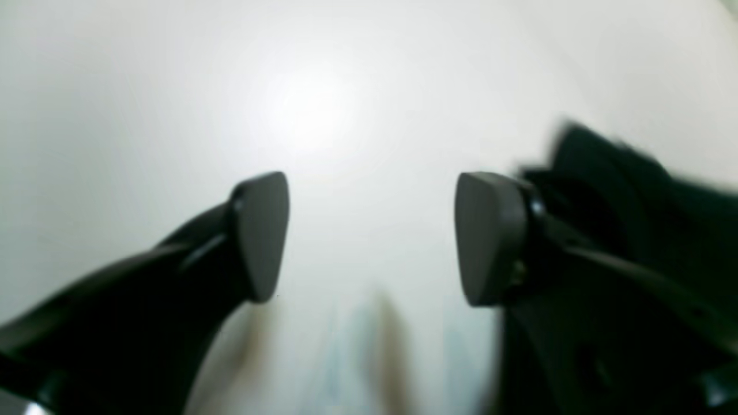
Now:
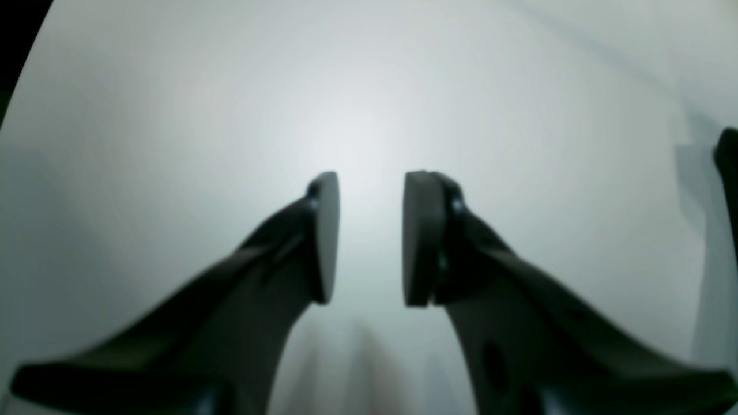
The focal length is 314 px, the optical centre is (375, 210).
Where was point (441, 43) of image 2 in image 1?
out of view
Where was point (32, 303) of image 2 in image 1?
out of view
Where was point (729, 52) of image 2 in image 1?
[671, 87]
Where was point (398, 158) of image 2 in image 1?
[287, 72]
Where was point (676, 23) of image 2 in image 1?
[634, 40]
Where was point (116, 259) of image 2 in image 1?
out of view
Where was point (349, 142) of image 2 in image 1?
[231, 32]
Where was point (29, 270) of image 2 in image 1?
out of view
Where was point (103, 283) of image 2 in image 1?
out of view
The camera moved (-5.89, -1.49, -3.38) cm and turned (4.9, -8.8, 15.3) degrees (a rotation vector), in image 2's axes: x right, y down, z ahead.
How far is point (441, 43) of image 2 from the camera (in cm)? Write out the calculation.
In image 1: out of view, so can't triangulate
Depth by eye ≈ 27.0 cm
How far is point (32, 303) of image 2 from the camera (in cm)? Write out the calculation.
In image 1: out of view, so can't triangulate
Depth by eye ≈ 19.6 cm
